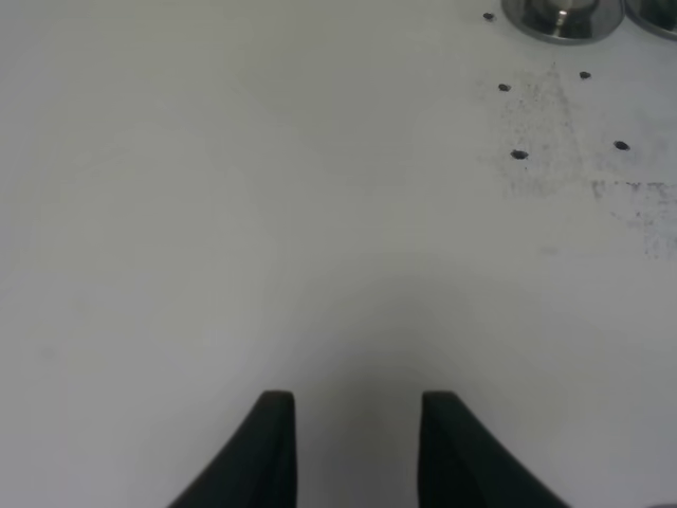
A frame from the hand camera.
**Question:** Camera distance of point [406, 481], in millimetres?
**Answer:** 296 mm

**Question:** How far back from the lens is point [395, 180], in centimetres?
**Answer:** 39.2 cm

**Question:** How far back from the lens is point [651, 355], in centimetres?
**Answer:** 33.4 cm

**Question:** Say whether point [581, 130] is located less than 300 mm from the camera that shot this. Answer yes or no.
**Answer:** No

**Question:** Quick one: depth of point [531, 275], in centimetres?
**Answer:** 35.8 cm

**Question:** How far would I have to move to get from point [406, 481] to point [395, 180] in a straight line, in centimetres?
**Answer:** 17.8 cm

